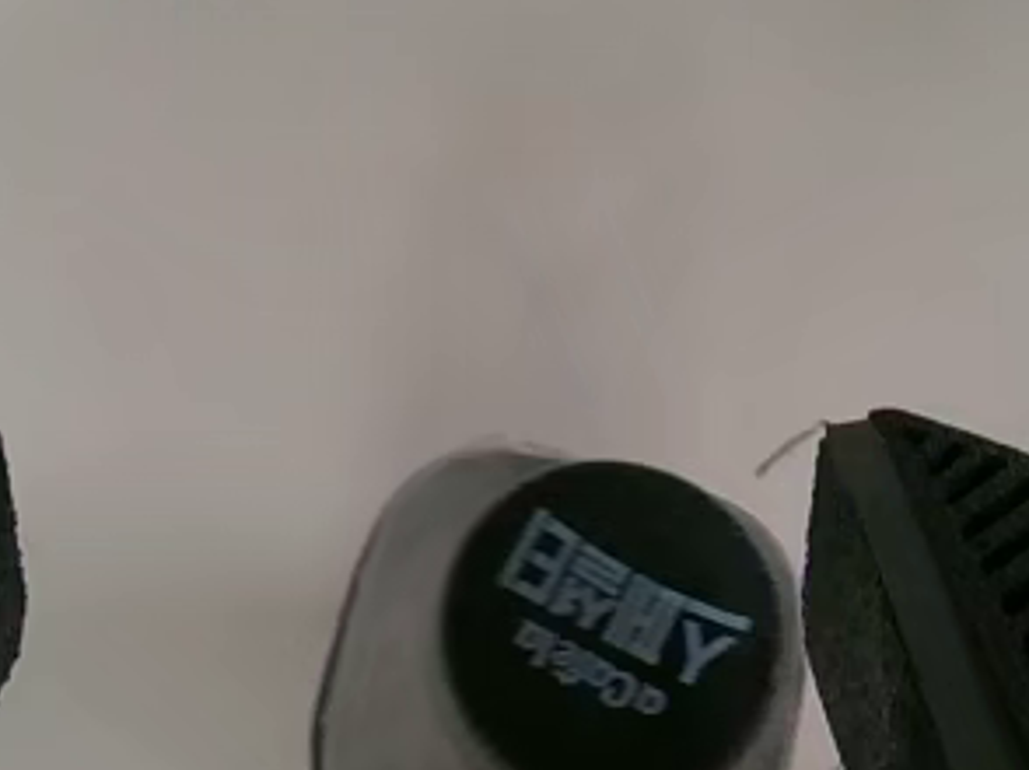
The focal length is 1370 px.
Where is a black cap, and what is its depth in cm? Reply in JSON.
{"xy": [610, 610], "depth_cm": 14.8}
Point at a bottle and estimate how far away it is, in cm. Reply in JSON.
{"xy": [561, 677], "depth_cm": 14.5}
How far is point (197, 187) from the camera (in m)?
0.345
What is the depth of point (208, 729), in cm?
29.9
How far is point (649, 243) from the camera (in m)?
0.348
